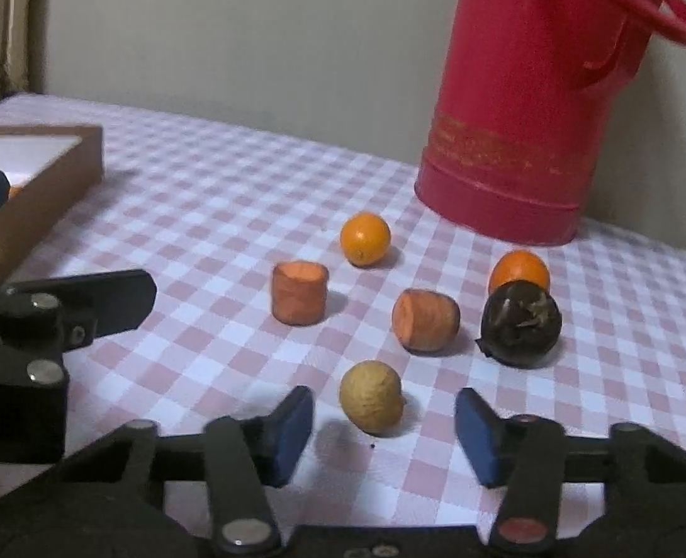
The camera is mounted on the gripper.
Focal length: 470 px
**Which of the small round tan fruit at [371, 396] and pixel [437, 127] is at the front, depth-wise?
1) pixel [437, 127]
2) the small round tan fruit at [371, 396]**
2

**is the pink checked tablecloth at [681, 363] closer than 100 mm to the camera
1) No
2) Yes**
1

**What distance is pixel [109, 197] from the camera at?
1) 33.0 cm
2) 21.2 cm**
1

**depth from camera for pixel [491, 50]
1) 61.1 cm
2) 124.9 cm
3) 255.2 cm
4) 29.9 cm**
4

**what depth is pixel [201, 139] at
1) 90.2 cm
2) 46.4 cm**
2

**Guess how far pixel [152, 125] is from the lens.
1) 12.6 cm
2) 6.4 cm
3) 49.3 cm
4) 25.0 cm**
3

